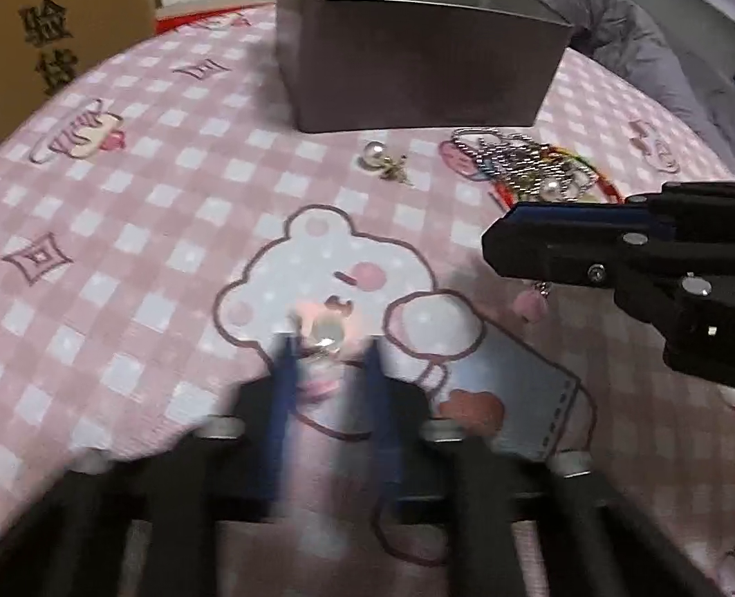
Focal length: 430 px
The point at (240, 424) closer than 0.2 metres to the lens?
yes
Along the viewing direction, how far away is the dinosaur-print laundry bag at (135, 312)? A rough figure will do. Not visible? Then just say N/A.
N/A
